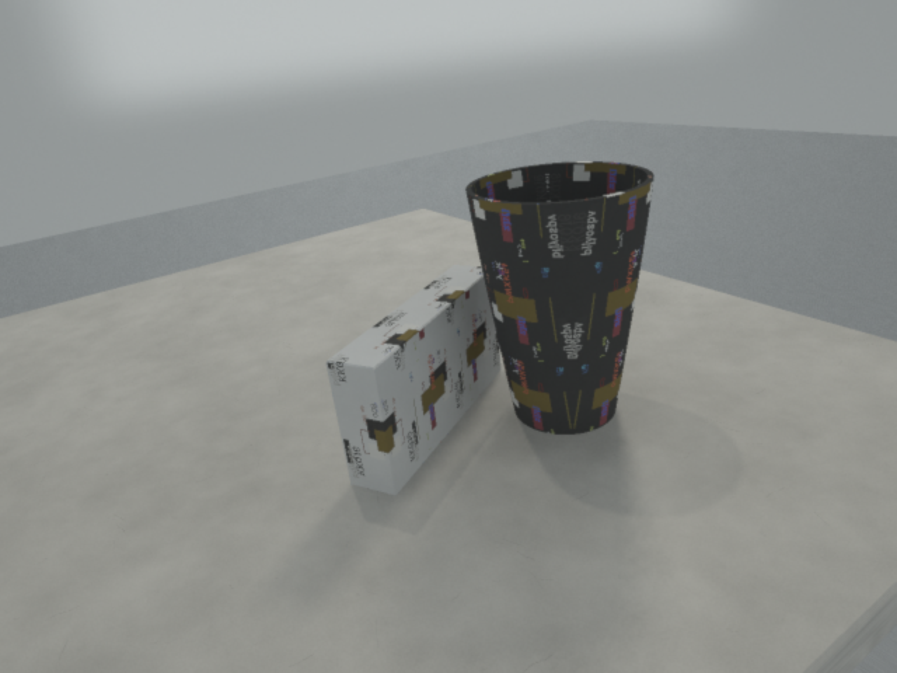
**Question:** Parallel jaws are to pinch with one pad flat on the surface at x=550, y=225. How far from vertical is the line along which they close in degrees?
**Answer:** 84 deg.

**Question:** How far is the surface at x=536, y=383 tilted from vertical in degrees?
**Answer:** 8 deg.

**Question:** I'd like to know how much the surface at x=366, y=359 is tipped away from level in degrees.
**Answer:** 1 deg.

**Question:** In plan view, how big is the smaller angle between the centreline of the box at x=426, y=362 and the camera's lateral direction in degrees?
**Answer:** 63 deg.

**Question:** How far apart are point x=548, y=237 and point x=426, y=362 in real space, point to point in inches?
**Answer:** 3.9 inches.

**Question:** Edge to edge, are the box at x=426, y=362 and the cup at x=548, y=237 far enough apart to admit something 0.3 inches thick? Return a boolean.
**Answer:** True

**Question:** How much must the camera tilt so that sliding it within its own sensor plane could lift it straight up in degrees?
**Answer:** 25 deg.

